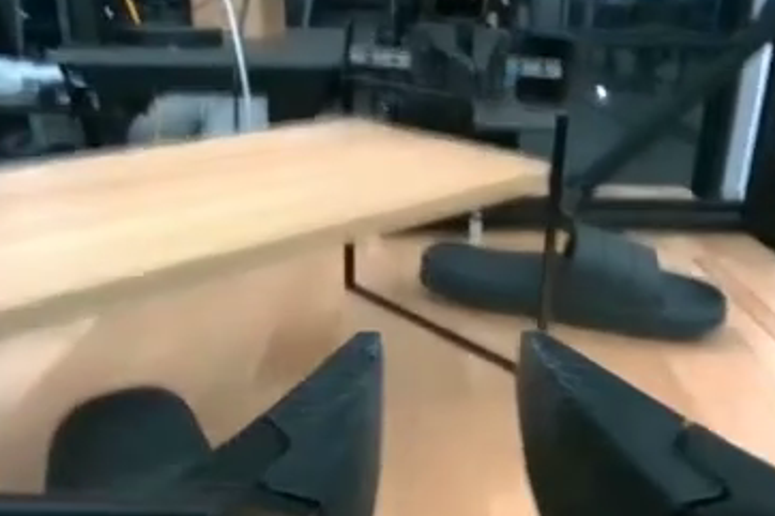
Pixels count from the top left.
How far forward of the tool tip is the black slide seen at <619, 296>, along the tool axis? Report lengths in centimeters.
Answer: ~37.9 cm
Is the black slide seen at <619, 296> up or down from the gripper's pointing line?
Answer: down
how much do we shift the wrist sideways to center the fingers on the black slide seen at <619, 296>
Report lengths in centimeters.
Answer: right: 16.2 cm
